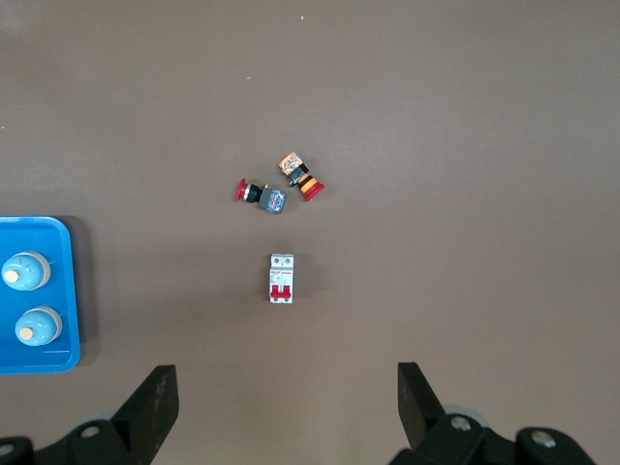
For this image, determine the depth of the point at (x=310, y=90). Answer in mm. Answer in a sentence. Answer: That's 609 millimetres.
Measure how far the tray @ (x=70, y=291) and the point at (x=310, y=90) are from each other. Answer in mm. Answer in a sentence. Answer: They're about 511 millimetres apart.
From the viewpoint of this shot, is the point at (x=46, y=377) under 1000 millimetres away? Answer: yes
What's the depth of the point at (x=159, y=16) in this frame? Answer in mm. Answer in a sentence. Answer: It's about 590 millimetres away.
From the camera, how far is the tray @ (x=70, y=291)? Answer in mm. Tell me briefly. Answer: Looks like 607 millimetres.
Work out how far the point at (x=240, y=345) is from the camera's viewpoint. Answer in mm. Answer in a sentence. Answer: It's 658 millimetres away.
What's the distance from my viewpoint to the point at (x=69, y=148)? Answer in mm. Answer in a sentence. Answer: The depth is 610 millimetres.
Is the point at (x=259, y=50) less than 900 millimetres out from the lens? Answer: yes
